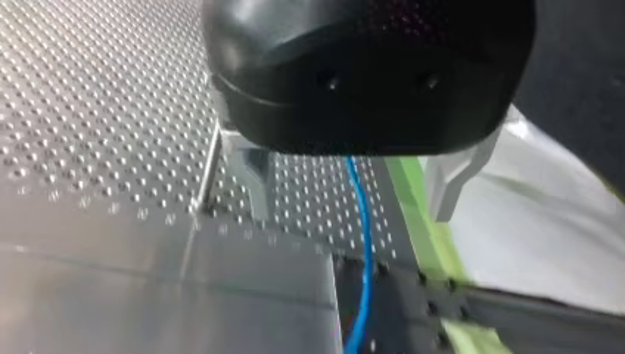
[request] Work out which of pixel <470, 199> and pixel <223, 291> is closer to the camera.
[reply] Pixel <223, 291>.
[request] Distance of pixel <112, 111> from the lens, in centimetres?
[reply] 42.2 centimetres.
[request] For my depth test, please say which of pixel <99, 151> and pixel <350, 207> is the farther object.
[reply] Pixel <350, 207>.
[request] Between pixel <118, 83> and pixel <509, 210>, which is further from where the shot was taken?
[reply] Pixel <509, 210>.
